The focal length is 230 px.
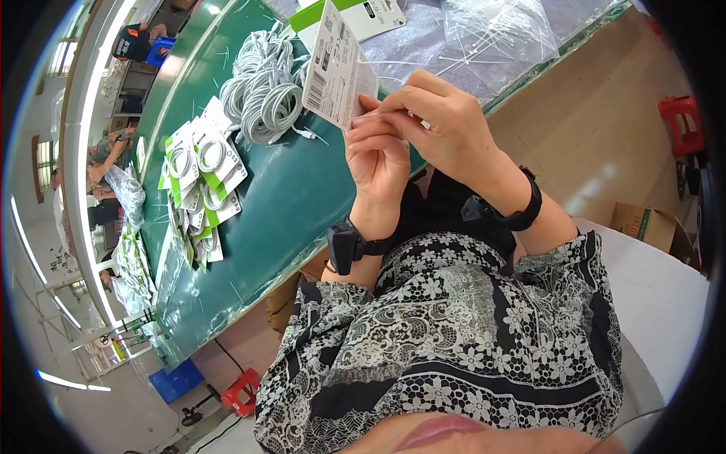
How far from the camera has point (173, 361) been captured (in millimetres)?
1198

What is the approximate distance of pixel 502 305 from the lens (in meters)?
0.192

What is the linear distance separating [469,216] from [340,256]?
17.0 cm

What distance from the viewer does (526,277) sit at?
26.4 cm

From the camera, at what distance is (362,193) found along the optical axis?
29.1cm

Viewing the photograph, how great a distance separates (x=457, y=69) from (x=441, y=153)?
21.7cm

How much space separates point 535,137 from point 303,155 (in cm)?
102.8

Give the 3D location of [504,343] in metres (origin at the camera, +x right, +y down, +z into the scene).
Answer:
(0.131, 0.112, 0.162)

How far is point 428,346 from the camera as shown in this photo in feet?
0.677

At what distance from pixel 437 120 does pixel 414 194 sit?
1.744 ft

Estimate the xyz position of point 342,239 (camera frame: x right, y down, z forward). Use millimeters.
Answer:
(-23, 22, 283)

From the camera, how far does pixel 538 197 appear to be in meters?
0.196

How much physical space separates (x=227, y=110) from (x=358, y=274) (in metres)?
0.395

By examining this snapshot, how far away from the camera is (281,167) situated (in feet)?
1.414

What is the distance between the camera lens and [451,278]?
26.2cm

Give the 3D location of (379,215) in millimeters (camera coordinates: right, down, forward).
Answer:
(23, -8, 294)

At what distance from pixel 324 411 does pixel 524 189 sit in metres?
0.294

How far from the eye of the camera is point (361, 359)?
0.207m
